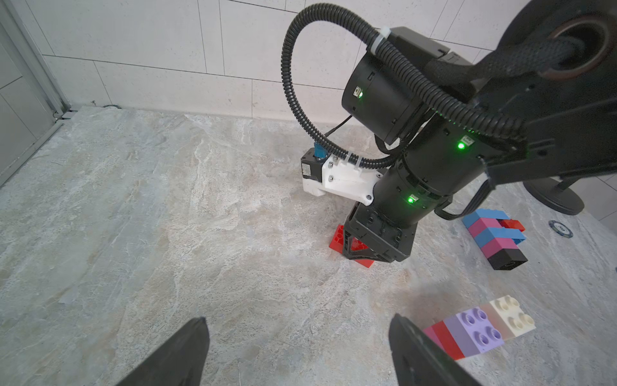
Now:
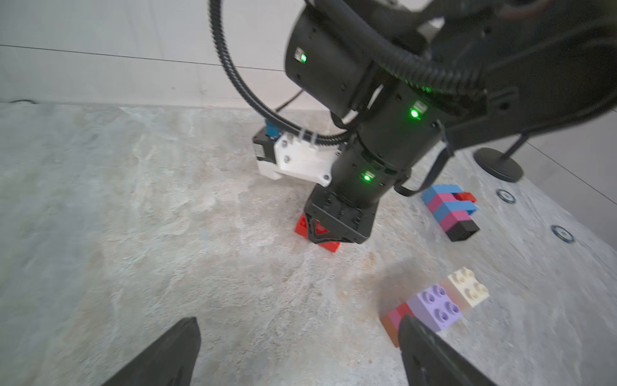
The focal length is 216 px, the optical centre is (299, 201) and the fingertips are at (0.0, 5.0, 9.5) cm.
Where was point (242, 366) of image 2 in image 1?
[279, 356]
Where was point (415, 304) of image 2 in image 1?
[453, 324]
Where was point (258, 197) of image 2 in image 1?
[299, 203]
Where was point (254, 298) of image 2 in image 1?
[292, 296]
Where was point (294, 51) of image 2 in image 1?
[353, 89]
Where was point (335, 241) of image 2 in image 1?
[370, 259]
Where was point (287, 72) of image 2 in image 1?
[343, 104]
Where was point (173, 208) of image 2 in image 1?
[225, 206]
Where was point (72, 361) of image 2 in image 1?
[143, 324]
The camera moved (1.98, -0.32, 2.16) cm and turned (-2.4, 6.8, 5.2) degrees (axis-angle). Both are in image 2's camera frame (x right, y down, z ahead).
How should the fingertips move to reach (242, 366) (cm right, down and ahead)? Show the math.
In image 1: (279, 356)
Lens distortion: small
Corrected for the turn = (279, 356) rotated by (2.4, -6.8, -5.2) degrees = (267, 347)
Shift in x = 267 - 242 = 25 px
Pixels from centre = 267 - 299 = -32 px
Depth = (focal length * move right - pixels from centre * move ahead) / shift = (216 * 1.98 - (-32) * 2.16) / 25 = (427.68 - (-69.12)) / 25 = 496.8 / 25 = 19.9 cm
Right of the camera ≈ -5.3 cm
Down from the camera ≈ 14.2 cm
From the fingertips = (right, down, depth) - fingertips = (-5.3, 14.2, 19.9) - (0.0, 5.0, 9.5) = (-5.3, 9.2, 10.4) cm
Would closing now pinch that exact spot? no
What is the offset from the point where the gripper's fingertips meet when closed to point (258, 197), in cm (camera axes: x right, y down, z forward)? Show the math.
In image 1: (299, 203)
Lens distortion: small
Corrected for the turn = (299, 203) rotated by (2.4, -6.8, -5.2) degrees = (273, 195)
Shift in x = 273 - 258 = 15 px
Pixels from centre = 273 - 299 = -26 px
Depth = (focal length * move right - pixels from centre * move ahead) / shift = (216 * 1.98 - (-26) * 2.16) / 15 = (427.68 - (-56.16)) / 15 = 483.84 / 15 = 32.3 cm
Right of the camera = (x - centre x) * depth / focal length = (258 - 299) * 32.3 / 216 = -6.1 cm
Down from the camera = (y - centre y) * depth / focal length = (197 - 201) * 32.3 / 216 = -0.6 cm
From the fingertips = (right, down, depth) - fingertips = (-6.1, -0.6, 32.3) - (0.0, 5.0, 9.5) = (-6.1, -5.6, 22.8) cm
Would closing now pinch that exact spot? no
